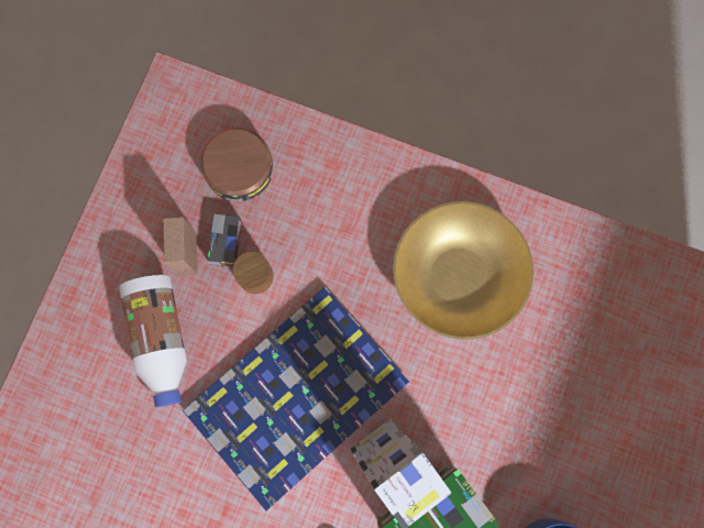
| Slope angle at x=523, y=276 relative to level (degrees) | 60 |
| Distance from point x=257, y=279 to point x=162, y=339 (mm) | 126 |
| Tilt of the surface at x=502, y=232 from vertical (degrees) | 34 |
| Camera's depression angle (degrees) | 79 |
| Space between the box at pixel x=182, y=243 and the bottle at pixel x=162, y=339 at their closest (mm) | 8 |
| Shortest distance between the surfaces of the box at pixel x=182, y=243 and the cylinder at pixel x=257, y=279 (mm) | 48 |
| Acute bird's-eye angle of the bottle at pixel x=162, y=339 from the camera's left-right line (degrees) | 77 |
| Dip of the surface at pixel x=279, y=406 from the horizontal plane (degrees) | 0 |
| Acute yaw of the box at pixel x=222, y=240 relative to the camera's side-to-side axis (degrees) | 84 |
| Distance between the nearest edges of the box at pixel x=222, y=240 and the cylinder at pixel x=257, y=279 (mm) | 5 |
